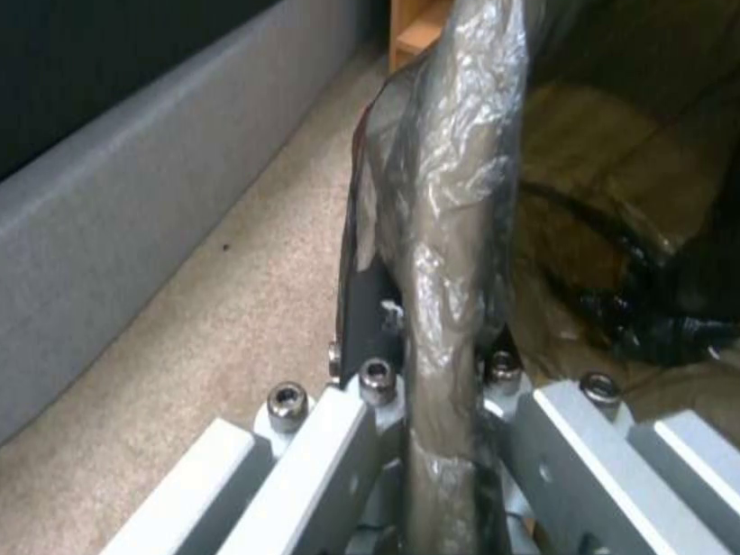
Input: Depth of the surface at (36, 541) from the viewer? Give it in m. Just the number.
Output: 0.409
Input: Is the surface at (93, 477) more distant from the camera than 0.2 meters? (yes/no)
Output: Yes.
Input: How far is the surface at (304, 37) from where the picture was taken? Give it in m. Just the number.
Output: 0.686
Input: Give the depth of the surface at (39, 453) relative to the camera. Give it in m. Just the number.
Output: 0.452
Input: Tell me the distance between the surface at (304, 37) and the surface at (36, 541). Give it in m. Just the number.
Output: 0.591
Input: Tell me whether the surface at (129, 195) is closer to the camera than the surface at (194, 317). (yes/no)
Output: Yes.
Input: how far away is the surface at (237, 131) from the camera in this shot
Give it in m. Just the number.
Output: 0.605
